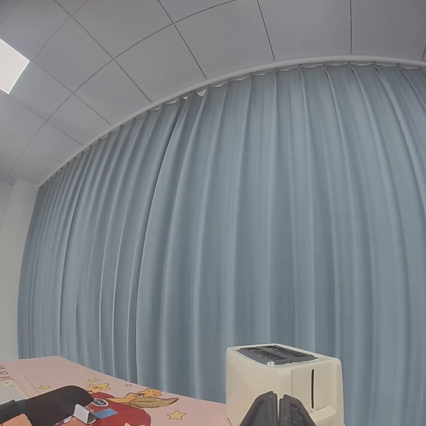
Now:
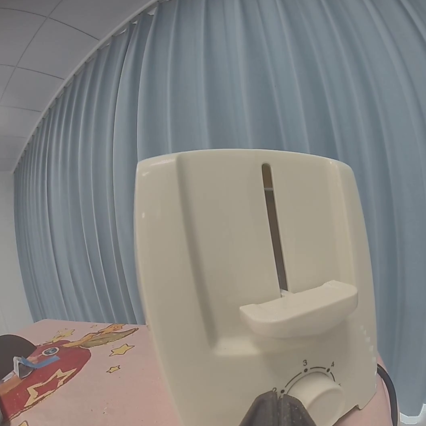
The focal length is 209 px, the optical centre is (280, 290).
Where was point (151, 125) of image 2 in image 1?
[186, 210]
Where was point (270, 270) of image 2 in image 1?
[311, 404]
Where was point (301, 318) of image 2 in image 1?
[320, 420]
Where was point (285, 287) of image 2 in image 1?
[313, 408]
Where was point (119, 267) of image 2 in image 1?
[131, 324]
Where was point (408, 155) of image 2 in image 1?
[388, 277]
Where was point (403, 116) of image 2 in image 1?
[388, 244]
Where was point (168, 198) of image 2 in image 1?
[288, 385]
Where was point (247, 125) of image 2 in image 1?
[268, 237]
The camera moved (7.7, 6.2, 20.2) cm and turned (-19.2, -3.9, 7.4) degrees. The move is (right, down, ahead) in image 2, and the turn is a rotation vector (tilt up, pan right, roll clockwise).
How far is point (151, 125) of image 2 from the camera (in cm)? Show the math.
In image 1: (186, 210)
Lens distortion: too large to triangulate
Depth by eye: about 77.5 cm
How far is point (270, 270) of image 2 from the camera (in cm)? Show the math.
In image 1: (311, 404)
Lens distortion: too large to triangulate
Depth by eye: about 8.6 cm
